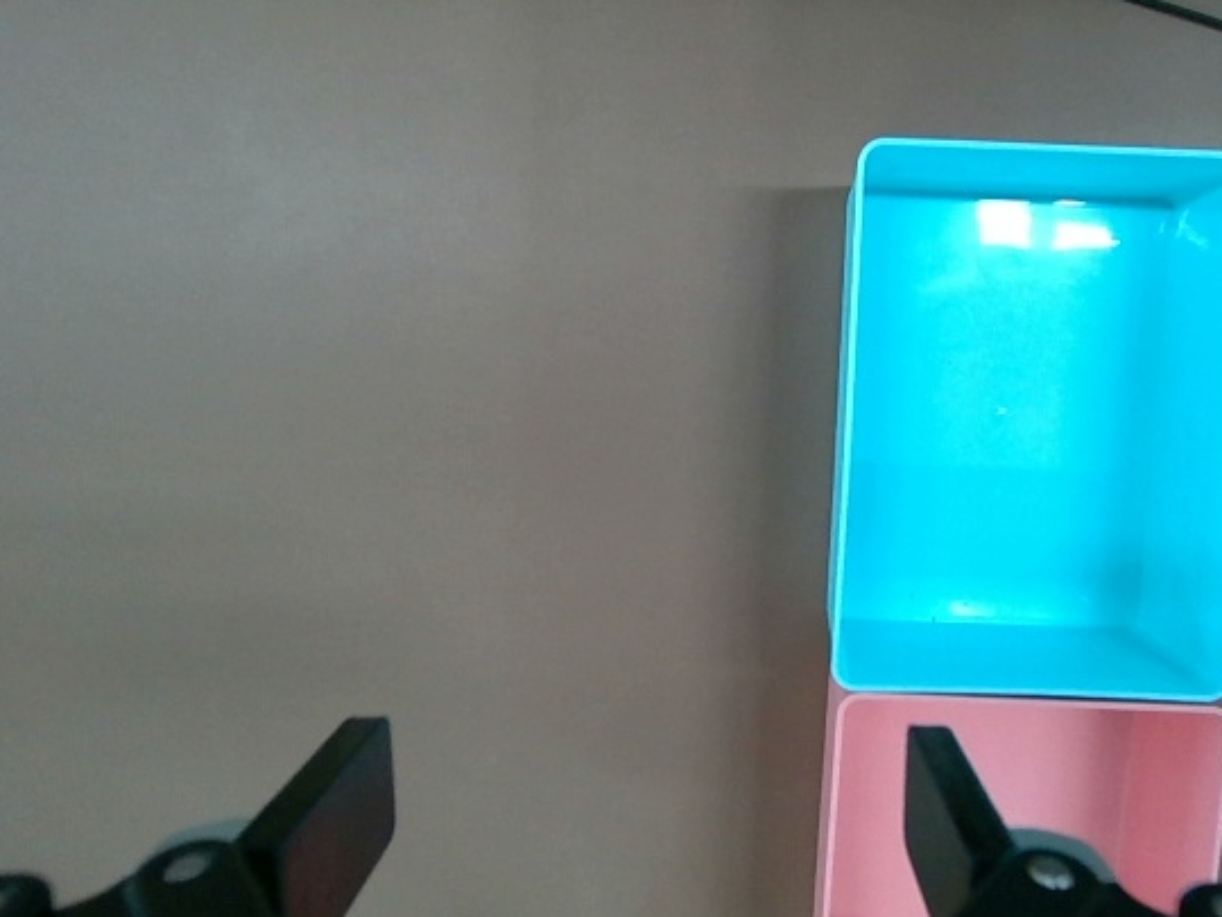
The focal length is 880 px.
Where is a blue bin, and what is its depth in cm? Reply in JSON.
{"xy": [1057, 306], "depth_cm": 59.4}
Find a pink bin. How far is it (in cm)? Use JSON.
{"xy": [1128, 777], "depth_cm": 62.2}
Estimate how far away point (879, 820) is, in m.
0.627
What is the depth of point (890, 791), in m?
0.624
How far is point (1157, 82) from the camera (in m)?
0.577
